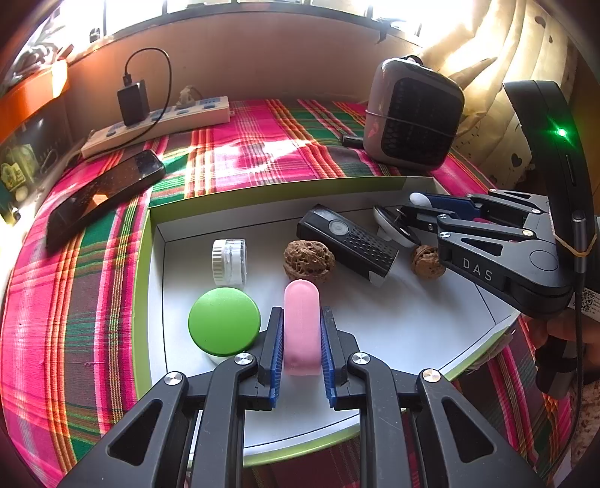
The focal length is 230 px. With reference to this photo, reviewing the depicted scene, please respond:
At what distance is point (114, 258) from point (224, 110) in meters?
0.252

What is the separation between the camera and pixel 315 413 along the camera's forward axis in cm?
10.0

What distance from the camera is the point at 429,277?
146 millimetres

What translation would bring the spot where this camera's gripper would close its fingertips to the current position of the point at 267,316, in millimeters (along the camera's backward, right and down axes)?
(0, -19, 1)

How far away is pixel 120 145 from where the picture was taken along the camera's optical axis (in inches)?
9.44

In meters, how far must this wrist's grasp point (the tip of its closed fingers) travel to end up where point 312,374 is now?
0.038

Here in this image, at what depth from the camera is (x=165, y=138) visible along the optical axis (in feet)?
0.843

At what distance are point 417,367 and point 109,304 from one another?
0.211 meters

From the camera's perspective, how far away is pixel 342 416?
99 millimetres

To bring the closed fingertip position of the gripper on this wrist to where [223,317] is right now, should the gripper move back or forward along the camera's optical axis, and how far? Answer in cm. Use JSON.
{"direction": "back", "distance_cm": 3.5}

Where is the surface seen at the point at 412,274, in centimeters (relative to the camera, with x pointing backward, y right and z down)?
(-16.0, 8.5, 1.4)

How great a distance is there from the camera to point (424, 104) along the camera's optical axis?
18.3 centimetres

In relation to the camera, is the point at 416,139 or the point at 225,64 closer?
the point at 416,139

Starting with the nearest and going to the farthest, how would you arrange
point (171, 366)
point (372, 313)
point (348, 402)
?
point (348, 402) → point (171, 366) → point (372, 313)

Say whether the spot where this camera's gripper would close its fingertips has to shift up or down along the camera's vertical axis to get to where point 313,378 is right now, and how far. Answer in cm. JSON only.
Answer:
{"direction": "down", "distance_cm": 3.1}

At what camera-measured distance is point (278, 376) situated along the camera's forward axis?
0.080 meters

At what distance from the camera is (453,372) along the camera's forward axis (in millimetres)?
89

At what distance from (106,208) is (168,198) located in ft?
0.241

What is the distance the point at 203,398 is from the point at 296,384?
2.30 inches

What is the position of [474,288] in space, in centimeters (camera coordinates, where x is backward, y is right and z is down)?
(-15.7, 15.2, 2.9)

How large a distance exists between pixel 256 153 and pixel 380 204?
0.467ft

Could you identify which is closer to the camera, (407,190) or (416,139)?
(407,190)

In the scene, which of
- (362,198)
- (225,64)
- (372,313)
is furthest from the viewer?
(225,64)

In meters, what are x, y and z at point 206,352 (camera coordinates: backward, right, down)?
(-0.087, -0.040, 0.041)

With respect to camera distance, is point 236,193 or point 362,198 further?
point 362,198

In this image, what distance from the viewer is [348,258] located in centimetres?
14.2

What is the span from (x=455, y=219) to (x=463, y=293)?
0.236 ft
